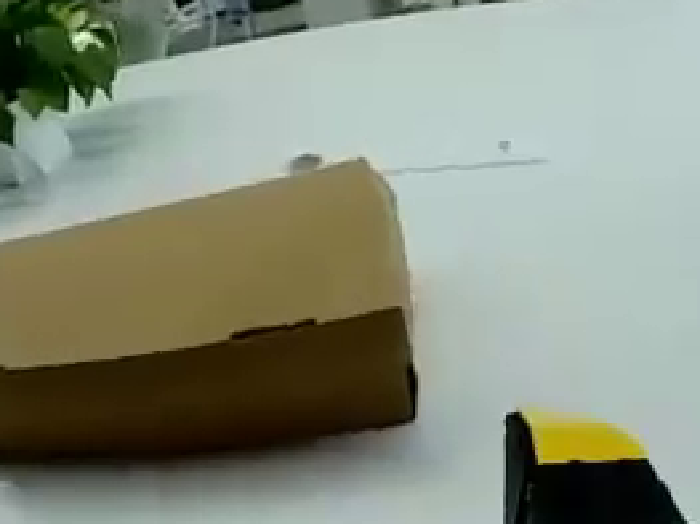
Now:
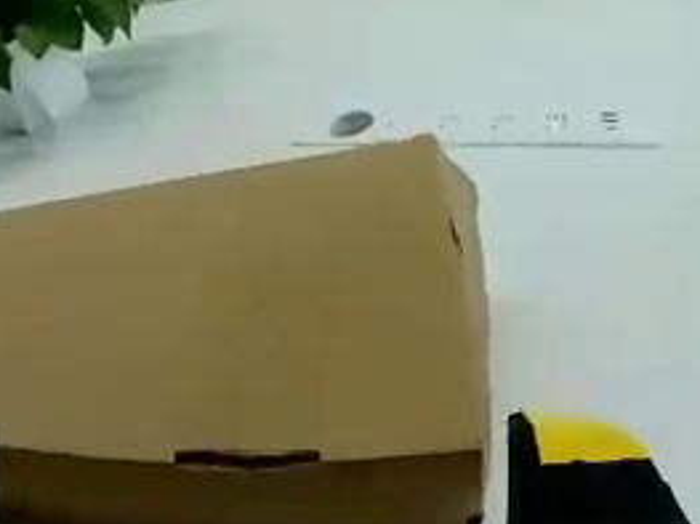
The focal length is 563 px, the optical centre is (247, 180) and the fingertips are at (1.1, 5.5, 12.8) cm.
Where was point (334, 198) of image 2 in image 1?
[288, 207]
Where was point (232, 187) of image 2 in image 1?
[209, 206]
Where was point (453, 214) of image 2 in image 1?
[386, 204]
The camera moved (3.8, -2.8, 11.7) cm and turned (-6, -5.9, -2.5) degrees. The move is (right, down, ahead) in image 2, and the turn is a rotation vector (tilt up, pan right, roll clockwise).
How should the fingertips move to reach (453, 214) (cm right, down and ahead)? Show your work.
In image 1: (386, 204)
Lens distortion: small
Corrected for the turn = (386, 204) rotated by (6, 5.9, 2.5) degrees = (450, 152)
Disparity in y = 152 - 214 = -62 px
Pixels from centre = 152 - 180 = -28 px
Depth = (focal length × move down - pixels from centre × move ahead) / disparity = (563 × (-2.8) - (-28) × 11.7) / (-62) = (-1576.4 - (-327.6)) / (-62) = -1248.8 / (-62) = 20.1 cm
Right of the camera ≈ 7.8 cm
Down from the camera ≈ 1.3 cm
From the fingertips = (right, down, depth) - fingertips = (7.8, 1.3, 20.1) - (1.1, 5.5, 12.8) = (6.7, -4.2, 7.3) cm
Between the fingers? no
